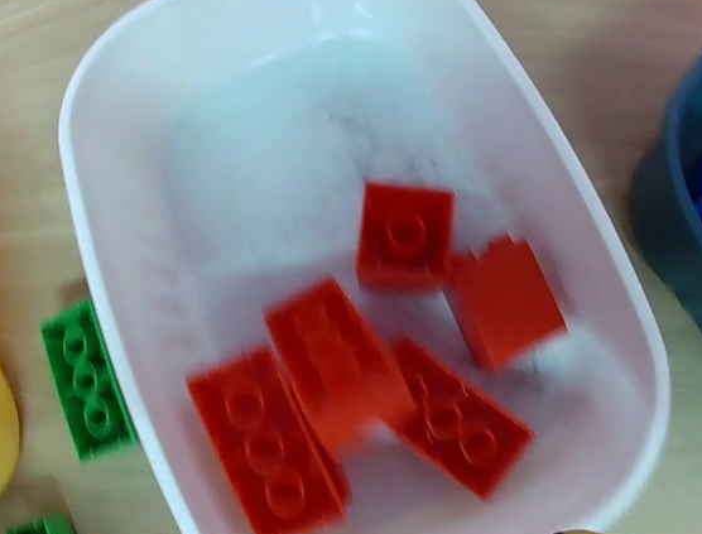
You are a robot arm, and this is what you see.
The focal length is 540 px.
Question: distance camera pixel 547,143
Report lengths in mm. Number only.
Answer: 165

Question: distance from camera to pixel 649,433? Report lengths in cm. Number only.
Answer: 14.0

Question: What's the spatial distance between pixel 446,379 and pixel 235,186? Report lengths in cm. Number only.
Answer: 12.3

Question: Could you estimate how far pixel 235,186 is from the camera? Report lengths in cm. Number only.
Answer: 23.1

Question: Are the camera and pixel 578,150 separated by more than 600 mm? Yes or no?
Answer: no

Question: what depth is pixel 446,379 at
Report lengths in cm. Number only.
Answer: 18.6

